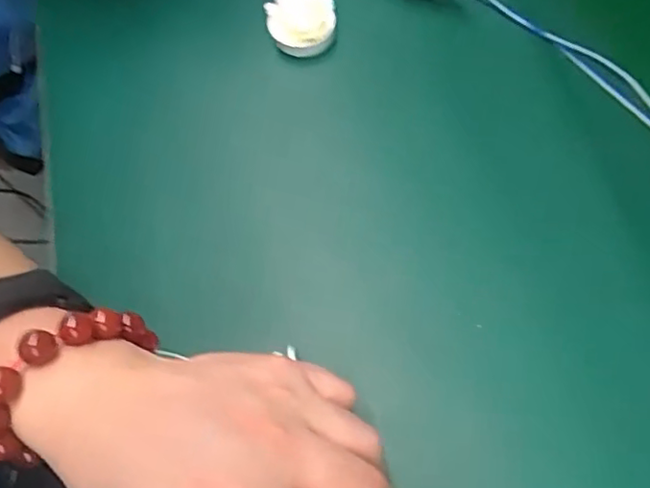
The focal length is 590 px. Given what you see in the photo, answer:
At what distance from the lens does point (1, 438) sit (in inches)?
9.46

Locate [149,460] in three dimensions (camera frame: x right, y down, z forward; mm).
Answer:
(-62, 79, 215)

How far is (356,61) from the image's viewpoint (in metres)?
0.498

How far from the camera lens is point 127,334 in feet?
0.892

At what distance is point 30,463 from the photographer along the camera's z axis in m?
0.253

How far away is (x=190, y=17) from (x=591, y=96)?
31.2 cm

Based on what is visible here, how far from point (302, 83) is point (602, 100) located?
26.0 centimetres

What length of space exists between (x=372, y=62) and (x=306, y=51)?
0.265 feet

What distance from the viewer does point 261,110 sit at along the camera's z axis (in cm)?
55.9

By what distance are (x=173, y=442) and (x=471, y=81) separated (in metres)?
0.358

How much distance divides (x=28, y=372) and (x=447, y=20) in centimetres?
35.9

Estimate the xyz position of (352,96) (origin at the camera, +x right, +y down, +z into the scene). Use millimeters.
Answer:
(27, -127, 527)

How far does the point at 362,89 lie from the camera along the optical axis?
1.696ft

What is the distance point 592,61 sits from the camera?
388 millimetres

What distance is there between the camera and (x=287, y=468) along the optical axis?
8.20 inches

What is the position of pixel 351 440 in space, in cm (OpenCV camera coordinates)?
(1.2, 7.9, 23.2)

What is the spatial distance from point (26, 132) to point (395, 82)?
0.472 m

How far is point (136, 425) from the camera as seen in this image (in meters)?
0.228
